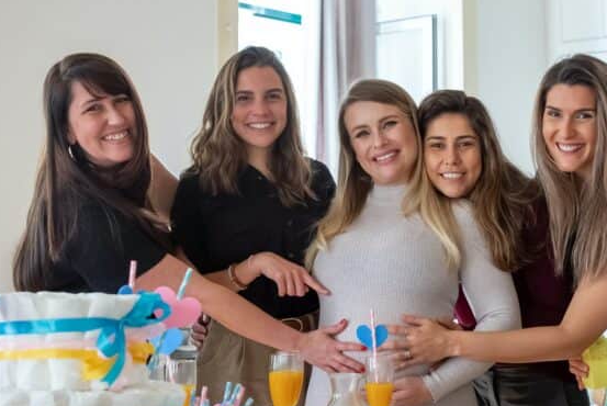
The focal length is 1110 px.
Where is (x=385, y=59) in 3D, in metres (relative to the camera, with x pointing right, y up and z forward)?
(0.44, 0.76, 5.98)

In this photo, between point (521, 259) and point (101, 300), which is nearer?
point (101, 300)

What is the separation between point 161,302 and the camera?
1268 mm

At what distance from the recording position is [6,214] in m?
3.56

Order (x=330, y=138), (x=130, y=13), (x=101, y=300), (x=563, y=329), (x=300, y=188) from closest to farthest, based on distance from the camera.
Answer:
(x=101, y=300), (x=563, y=329), (x=300, y=188), (x=130, y=13), (x=330, y=138)

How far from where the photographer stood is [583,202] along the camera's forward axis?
2.18 metres

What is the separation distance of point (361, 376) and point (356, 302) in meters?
0.48

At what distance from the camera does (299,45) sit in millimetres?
5751

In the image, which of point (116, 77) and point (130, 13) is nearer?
point (116, 77)

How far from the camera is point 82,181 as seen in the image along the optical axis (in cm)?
236

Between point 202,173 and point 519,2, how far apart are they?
12.4 ft

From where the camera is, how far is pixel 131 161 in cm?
248

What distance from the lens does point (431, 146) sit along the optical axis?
2404mm

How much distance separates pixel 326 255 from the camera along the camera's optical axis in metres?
2.35

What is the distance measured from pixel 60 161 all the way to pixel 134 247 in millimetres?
241

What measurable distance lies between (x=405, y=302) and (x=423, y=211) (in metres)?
0.21

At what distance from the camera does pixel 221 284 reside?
258 cm

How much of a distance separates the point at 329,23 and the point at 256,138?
298 centimetres

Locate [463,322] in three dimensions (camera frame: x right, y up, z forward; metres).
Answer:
(0.37, -0.28, 2.55)

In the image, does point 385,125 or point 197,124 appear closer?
point 385,125

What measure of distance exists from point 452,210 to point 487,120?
9.1 inches

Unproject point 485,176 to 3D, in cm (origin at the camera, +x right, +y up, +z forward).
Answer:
(39, 6, 240)

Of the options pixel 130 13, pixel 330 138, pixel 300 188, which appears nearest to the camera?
pixel 300 188
